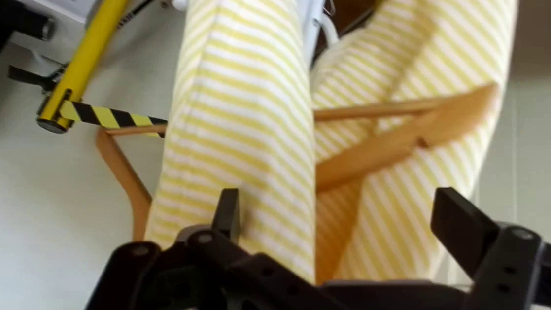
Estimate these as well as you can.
Need depth of the spot at (11, 177) from the camera. [meters] 1.35 m.
Which sits closer to the camera, the spot at (43, 211) or the spot at (216, 229), in this frame? Closer: the spot at (216, 229)
From the camera, how far is the spot at (25, 263)? [meters] It's roughly 1.34 m from the lens.
Distance, the spot at (106, 225) to the spot at (152, 109)? [meters] Just about 0.54 m.
Depth to the spot at (152, 109), please. [meters] About 1.63 m.
In this picture, how far from the camera is the spot at (215, 222)? [meters] The spot at (215, 222) sits about 0.13 m away.
In this picture, how far from the camera is the spot at (106, 225)? [meters] Approximately 1.51 m.
What distance separates the spot at (11, 177) from the spot at (43, 211)? [meters] About 0.17 m, straight-line.
